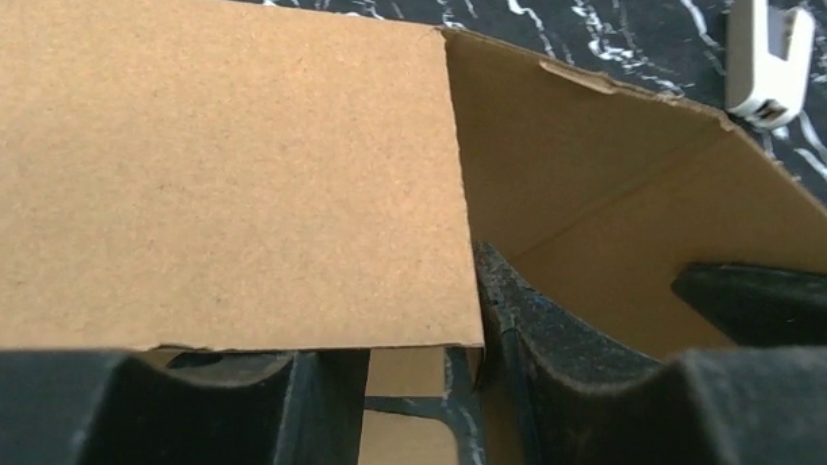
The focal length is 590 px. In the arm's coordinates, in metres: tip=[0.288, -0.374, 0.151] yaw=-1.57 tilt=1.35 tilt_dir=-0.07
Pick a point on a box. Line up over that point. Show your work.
Box: at (179, 170)
Where the gripper would land: (335, 347)
Gap right in the picture: about -0.052 m
Gap up in the picture: about -0.013 m, after correcting for the viewing angle (in raw pixels, the point is above the landing spot)
Picture right, in the arm's axes = (cos(yaw), sin(yaw)) = (cos(-1.57), sin(-1.57)) = (0.001, -1.000)
Picture up, in the arm's axes = (-sin(yaw), cos(yaw)) = (1.000, 0.001)
Move = gap right * picture right + gap up * picture up = -0.052 * (0.001, -1.000) + (-0.013) * (1.000, 0.001) = (-0.013, 0.052) m
New position = tip + move = (0.288, -0.374) + (-0.013, 0.052) = (0.275, -0.322) m
Distance to move = sqrt((-0.013)^2 + 0.052^2) = 0.054 m
Already lined up (within 0.02 m)? 0.054 >= 0.02, so no
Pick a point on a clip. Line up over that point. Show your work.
Clip: at (766, 33)
Where the gripper would land: (335, 347)
Gap right in the picture: about 0.271 m
Gap up in the picture: about 0.216 m
Picture right, in the arm's axes = (cos(yaw), sin(yaw)) = (cos(-1.57), sin(-1.57)) = (0.001, -1.000)
Picture up, in the arm's axes = (-sin(yaw), cos(yaw)) = (1.000, 0.001)
Move = gap right * picture right + gap up * picture up = 0.271 * (0.001, -1.000) + 0.216 * (1.000, 0.001) = (0.216, -0.271) m
New position = tip + move = (0.288, -0.374) + (0.216, -0.271) = (0.504, -0.645) m
Distance to move = sqrt(0.216^2 + (-0.271)^2) = 0.347 m
Already lined up (within 0.02 m)? 0.347 >= 0.02, so no
